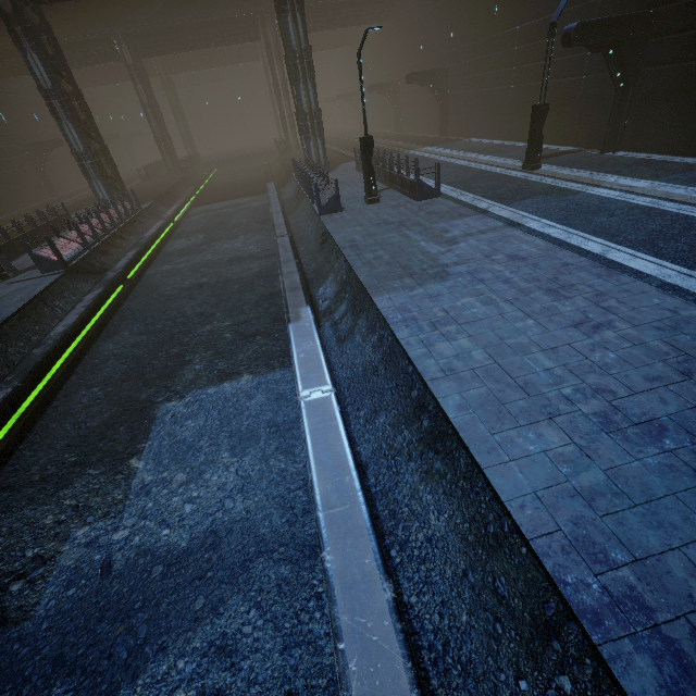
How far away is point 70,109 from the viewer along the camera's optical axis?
758 inches

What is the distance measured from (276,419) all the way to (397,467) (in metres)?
2.64

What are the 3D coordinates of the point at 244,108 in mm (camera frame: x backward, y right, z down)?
(-67438, -20126, -46469)

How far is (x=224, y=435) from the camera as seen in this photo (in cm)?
659

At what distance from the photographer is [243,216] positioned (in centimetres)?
2145

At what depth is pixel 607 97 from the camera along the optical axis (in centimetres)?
1656

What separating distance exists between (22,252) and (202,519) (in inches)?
754

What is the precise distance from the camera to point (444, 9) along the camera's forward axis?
2712 cm

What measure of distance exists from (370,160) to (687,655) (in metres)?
15.2

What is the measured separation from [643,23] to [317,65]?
66975 millimetres

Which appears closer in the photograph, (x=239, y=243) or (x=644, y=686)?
(x=644, y=686)

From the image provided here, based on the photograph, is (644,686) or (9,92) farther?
(9,92)

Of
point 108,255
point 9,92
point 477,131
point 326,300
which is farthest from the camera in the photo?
point 9,92

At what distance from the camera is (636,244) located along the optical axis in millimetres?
8234

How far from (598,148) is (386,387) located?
19.8m

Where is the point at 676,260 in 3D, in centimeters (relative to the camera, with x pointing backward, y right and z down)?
(-734, 694, -185)

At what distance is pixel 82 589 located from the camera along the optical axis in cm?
465

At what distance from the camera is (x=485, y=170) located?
17312mm

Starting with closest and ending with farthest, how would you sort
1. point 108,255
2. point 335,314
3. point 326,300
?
point 335,314 < point 326,300 < point 108,255

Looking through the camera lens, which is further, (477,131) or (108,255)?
(477,131)

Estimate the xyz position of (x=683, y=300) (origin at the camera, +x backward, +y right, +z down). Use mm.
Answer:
(-6156, 5935, -837)

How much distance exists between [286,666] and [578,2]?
88.9 feet

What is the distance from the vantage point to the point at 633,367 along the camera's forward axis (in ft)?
16.5
